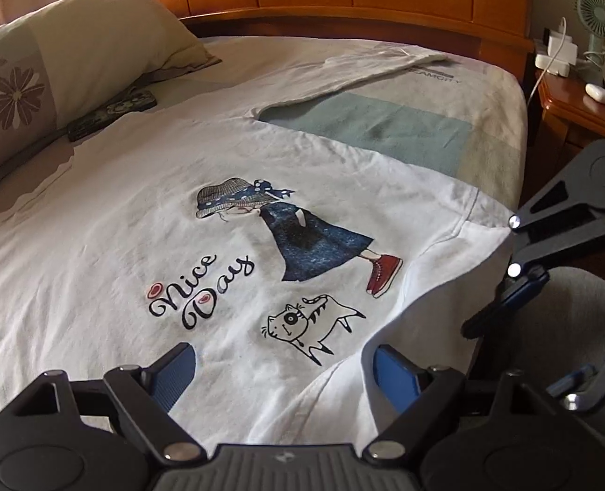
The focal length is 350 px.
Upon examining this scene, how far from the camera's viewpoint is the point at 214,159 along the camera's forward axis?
0.335m

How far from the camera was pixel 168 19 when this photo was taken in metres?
0.549

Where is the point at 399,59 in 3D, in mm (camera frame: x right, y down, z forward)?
(161, -305, 496)

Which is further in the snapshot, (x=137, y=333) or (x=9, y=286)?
(x=9, y=286)

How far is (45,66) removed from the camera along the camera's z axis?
0.400 m

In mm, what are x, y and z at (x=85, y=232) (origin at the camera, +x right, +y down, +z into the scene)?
(-202, -15, 281)

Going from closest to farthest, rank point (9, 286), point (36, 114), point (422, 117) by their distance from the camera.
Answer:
point (9, 286) → point (422, 117) → point (36, 114)

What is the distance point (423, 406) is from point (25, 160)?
630mm

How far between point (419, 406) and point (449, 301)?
9.3cm

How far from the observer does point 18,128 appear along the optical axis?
1.297 ft

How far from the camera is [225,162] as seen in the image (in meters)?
0.330

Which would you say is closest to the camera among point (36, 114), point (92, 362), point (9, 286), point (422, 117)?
point (92, 362)

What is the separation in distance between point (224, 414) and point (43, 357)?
15.0cm

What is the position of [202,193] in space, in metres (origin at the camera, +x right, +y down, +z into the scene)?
(-0.089, -0.047, 0.300)

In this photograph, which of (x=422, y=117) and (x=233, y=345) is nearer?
(x=233, y=345)

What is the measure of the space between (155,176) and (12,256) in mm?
182

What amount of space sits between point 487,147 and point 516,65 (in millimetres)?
373

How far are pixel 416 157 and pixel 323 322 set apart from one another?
0.200 m

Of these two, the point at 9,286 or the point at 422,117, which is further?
the point at 422,117

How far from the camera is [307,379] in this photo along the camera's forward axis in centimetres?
17.8

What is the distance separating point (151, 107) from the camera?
1.631ft

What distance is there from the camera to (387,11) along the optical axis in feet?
1.891

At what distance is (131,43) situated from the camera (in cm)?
49.6
